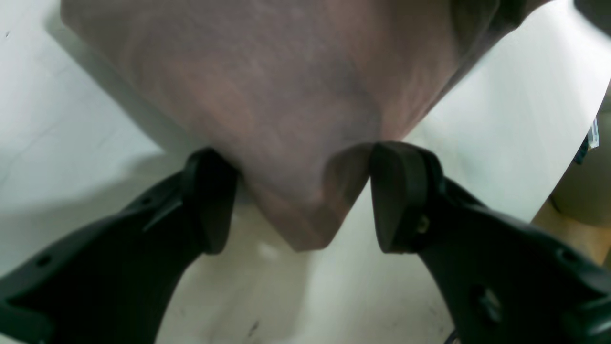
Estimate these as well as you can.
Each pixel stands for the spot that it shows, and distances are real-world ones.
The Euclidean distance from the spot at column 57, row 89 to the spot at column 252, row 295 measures 10.8 cm.
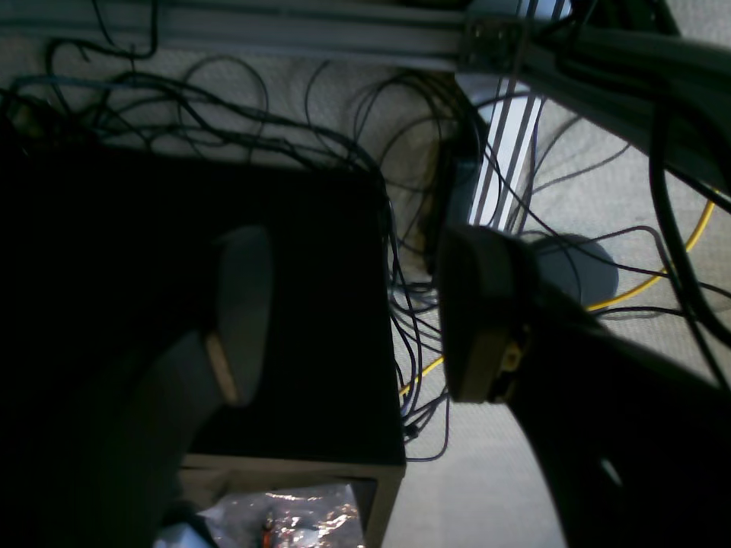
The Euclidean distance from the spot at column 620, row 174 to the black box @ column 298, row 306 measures 61.8 cm.
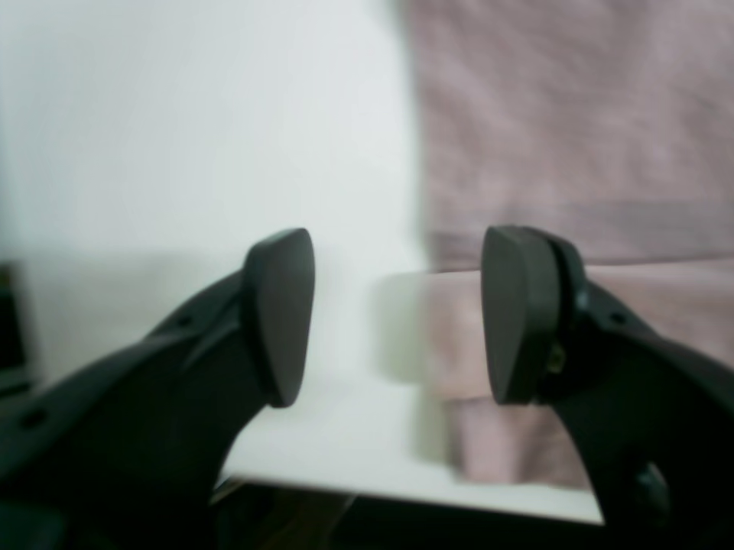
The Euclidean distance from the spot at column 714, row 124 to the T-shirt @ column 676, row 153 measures 1.6 cm.
